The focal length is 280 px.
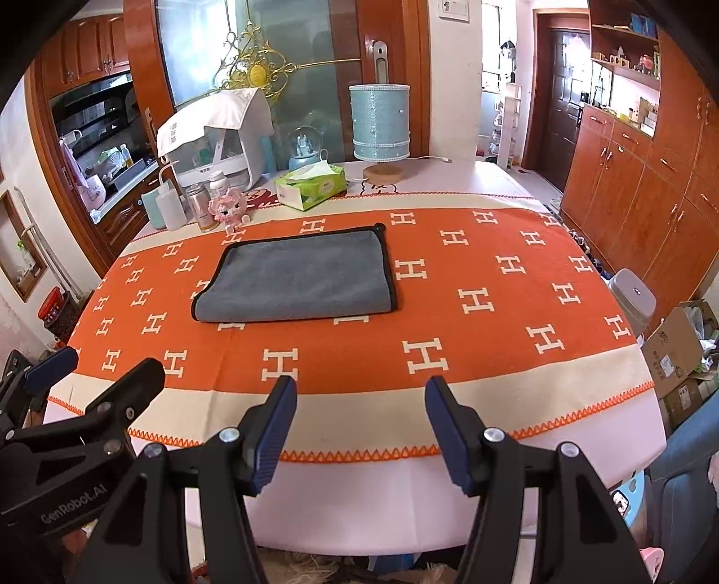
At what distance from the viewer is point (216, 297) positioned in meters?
0.37

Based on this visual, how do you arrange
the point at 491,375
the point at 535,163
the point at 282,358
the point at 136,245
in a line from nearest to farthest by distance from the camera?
the point at 491,375 → the point at 282,358 → the point at 136,245 → the point at 535,163

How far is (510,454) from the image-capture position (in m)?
0.07

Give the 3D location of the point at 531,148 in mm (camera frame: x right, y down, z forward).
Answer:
(2009, -1889, 2357)

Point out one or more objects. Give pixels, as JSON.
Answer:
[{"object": "stool", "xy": [632, 294]}]

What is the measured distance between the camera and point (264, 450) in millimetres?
79

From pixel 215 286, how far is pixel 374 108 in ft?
1.57

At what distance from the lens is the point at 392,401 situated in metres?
0.28

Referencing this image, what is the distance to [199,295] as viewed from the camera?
368 mm

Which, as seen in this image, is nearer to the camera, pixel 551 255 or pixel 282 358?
pixel 282 358

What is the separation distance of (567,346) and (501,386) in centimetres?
12.9

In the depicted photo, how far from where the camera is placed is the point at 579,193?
1.47 m

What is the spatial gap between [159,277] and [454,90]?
0.90 metres

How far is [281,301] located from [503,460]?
0.34m

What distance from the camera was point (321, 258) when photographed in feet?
1.41

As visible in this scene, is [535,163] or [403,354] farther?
[535,163]

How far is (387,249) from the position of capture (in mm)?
447

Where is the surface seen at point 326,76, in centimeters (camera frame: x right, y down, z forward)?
(-9.6, -67.0, 57.6)
